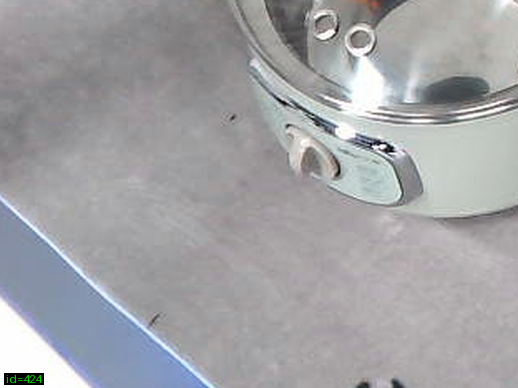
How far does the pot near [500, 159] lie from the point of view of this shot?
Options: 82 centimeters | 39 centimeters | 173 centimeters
39 centimeters
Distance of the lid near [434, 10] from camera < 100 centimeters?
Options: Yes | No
Yes
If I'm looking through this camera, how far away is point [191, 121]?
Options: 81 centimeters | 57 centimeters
57 centimeters
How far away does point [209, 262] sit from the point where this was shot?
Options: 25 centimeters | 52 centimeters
52 centimeters
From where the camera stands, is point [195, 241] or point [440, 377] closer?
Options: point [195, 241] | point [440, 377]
point [440, 377]
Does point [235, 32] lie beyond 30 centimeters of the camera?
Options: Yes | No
Yes
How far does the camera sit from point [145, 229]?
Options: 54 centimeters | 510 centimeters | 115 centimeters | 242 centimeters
54 centimeters
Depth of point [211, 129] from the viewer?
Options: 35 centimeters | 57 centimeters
57 centimeters
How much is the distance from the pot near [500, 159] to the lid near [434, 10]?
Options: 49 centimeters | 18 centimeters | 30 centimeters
18 centimeters
